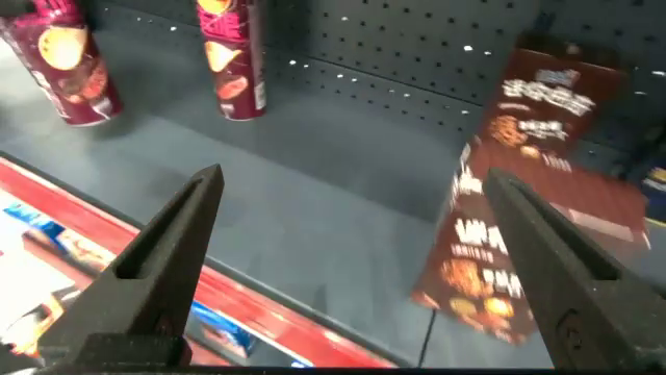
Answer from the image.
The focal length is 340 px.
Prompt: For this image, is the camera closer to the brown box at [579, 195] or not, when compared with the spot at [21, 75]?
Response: yes

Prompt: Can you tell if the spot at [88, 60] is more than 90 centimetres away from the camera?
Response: no

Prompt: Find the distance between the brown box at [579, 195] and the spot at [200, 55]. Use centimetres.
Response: 54.3 centimetres

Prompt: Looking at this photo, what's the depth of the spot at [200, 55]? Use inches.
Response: 21.5 inches

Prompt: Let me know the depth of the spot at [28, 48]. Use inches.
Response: 13.1 inches

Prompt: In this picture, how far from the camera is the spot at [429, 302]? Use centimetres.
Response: 28.2 centimetres

